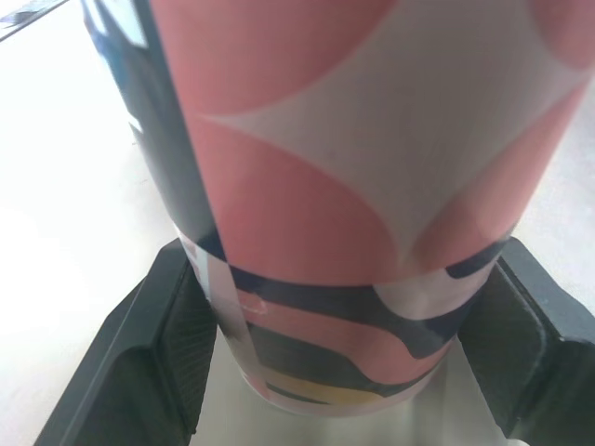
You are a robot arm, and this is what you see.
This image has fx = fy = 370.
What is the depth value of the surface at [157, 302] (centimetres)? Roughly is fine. Approximately 6 centimeters.
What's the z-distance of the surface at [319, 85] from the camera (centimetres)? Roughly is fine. The camera is 4 centimeters from the surface at [319, 85].
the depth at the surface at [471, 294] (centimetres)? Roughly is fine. It's about 6 centimeters away.
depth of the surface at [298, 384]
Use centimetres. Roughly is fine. Depth: 7 centimeters.
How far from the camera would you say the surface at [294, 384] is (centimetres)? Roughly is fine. Depth: 7 centimeters.
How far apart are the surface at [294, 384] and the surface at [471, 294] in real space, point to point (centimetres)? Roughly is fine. Around 4 centimeters.
